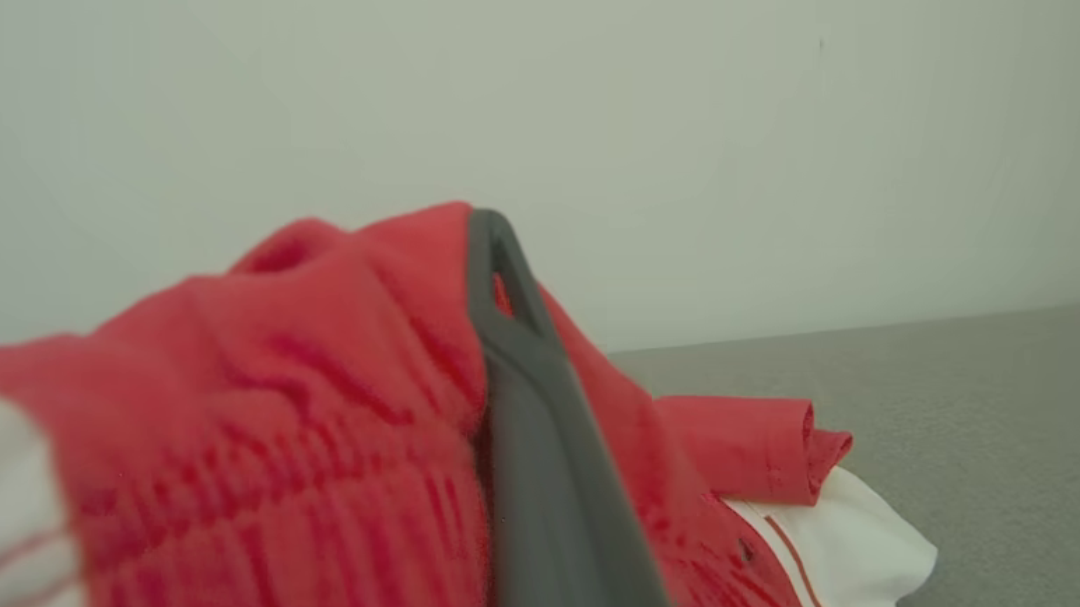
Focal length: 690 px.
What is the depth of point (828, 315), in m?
0.66
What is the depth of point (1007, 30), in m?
0.59
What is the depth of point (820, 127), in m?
0.60
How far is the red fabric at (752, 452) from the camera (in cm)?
31.7
